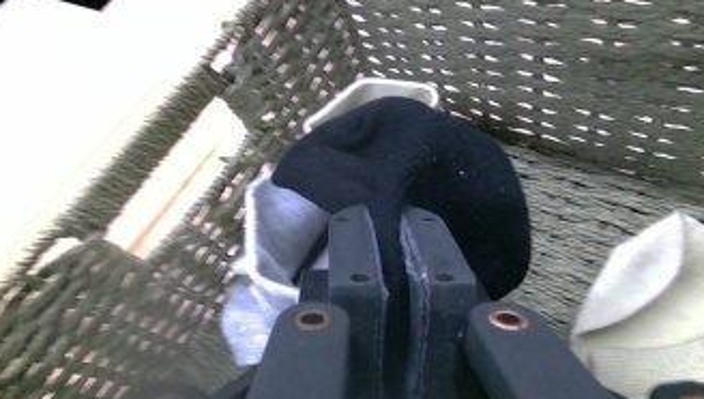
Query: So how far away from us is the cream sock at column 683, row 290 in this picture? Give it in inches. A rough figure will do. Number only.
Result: 7
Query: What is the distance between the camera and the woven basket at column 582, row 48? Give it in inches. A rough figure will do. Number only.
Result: 8
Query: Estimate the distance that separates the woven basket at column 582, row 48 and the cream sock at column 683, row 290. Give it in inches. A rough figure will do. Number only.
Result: 4
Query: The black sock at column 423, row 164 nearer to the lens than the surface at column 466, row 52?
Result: Yep
